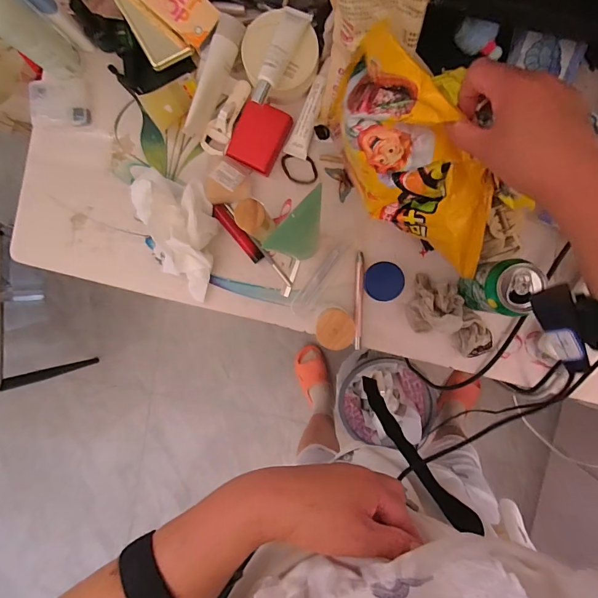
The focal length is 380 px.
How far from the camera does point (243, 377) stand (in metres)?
1.289

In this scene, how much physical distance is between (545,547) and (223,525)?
1404mm

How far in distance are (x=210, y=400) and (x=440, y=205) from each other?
1144 millimetres

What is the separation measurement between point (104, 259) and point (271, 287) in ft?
0.799

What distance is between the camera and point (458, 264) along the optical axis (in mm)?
460

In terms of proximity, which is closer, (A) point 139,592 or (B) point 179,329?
(A) point 139,592

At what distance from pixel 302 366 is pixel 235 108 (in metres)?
0.902

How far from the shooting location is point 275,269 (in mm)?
541

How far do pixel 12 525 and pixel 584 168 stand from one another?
79.29 inches

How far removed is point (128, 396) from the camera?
4.340 feet

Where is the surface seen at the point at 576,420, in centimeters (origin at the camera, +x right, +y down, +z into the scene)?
(86.1, 37.8, 119.0)

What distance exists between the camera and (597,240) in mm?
272

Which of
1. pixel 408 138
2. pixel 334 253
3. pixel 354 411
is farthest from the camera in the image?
pixel 354 411

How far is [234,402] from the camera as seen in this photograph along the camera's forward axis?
52.25 inches

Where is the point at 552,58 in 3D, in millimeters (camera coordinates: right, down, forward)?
(312, -296, 471)

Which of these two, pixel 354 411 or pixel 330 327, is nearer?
pixel 330 327

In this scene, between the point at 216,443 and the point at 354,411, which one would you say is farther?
the point at 216,443

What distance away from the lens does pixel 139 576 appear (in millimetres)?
244

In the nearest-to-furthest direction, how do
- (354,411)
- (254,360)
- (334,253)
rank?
(334,253)
(354,411)
(254,360)

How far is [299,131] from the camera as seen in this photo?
20.36 inches

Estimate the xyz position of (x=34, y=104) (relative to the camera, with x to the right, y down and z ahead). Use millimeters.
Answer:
(-375, -276, 543)

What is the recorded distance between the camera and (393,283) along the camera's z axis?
19.64 inches

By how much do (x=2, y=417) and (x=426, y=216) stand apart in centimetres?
157.9
